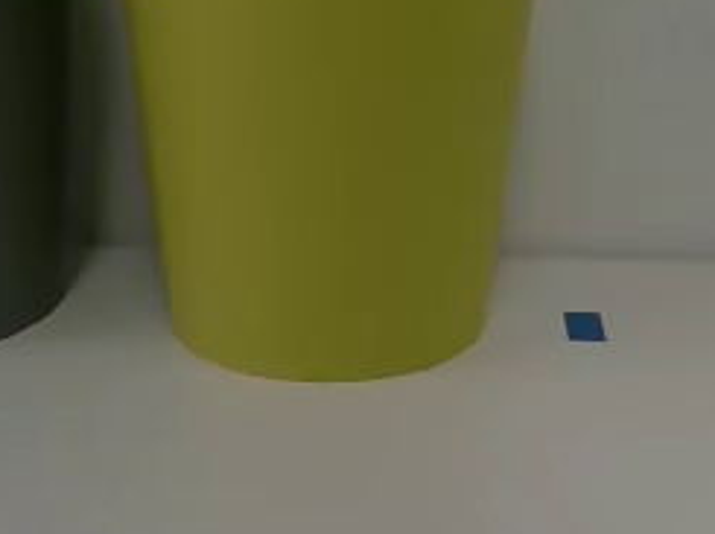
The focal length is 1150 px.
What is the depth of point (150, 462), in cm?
44.3
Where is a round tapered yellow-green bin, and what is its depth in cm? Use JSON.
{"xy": [325, 94], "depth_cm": 45.6}
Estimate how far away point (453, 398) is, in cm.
50.3
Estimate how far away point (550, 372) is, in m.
0.53
